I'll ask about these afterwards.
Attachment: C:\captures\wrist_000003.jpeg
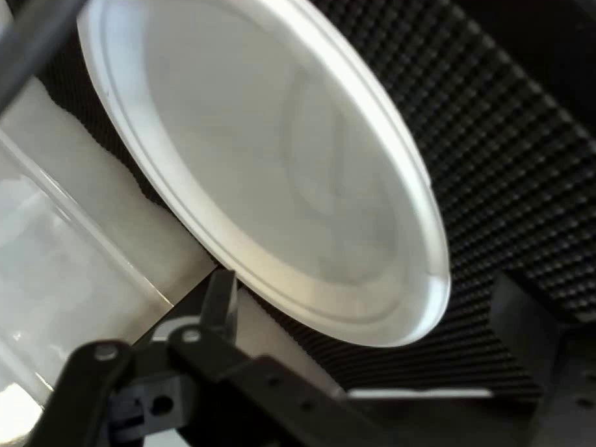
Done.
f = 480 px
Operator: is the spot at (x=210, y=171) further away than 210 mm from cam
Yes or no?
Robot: yes
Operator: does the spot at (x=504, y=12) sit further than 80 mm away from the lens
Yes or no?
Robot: yes
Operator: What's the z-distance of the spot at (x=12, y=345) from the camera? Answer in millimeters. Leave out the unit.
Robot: 335
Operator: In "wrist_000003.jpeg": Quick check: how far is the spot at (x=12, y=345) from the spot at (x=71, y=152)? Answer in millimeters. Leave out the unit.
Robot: 156
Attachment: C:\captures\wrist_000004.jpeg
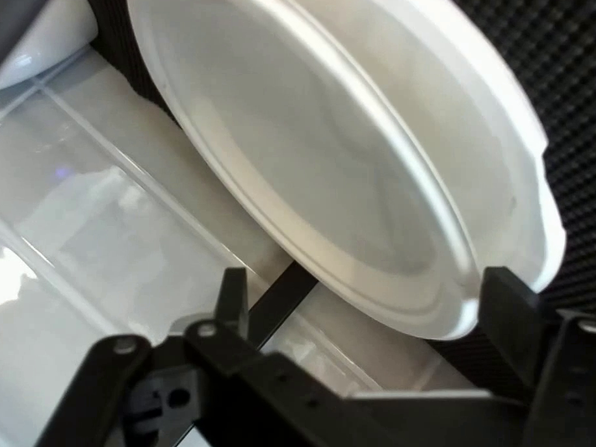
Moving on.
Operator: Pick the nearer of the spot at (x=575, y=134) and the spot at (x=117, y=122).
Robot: spot at (x=575, y=134)
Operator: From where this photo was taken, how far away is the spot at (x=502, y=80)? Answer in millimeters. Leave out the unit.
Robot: 150
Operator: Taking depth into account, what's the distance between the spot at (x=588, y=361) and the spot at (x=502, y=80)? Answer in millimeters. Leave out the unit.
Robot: 89
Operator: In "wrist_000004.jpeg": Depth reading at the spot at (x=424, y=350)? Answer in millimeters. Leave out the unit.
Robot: 403
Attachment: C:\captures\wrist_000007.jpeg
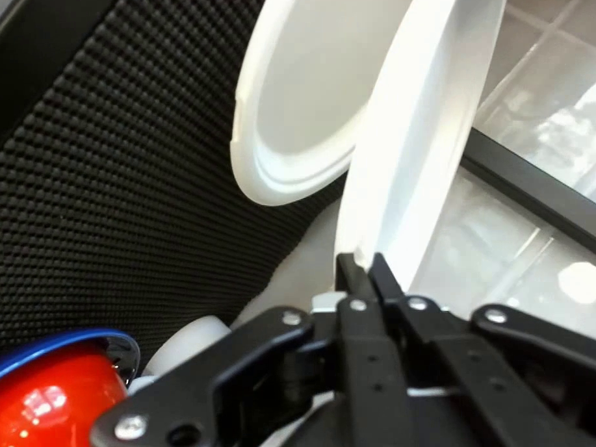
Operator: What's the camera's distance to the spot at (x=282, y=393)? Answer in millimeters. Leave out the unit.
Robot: 124
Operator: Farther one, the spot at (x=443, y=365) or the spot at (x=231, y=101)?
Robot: spot at (x=231, y=101)
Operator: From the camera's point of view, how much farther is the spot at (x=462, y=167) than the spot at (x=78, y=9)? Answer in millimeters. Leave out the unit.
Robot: 284
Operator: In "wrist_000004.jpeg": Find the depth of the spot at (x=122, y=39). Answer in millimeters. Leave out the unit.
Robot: 347
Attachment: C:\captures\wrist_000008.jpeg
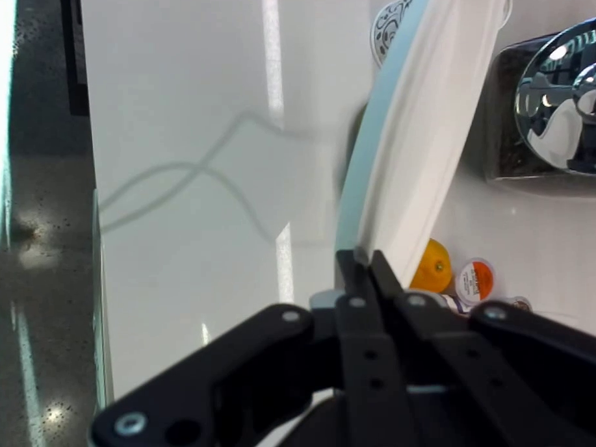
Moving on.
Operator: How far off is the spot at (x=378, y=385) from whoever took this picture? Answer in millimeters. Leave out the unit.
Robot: 90
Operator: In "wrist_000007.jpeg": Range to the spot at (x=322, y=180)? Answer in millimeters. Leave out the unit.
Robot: 322
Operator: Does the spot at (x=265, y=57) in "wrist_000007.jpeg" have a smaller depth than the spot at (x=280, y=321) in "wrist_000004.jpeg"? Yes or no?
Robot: yes
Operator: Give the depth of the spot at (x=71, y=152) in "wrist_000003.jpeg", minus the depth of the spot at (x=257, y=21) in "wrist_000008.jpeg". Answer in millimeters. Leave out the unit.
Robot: -65
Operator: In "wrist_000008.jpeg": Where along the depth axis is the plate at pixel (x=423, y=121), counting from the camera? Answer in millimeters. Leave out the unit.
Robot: 168
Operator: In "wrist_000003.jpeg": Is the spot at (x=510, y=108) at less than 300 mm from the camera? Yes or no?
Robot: yes
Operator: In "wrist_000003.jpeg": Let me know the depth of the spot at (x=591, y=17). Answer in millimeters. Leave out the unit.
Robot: 106
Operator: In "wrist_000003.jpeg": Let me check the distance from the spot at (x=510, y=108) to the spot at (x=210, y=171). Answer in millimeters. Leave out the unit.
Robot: 170
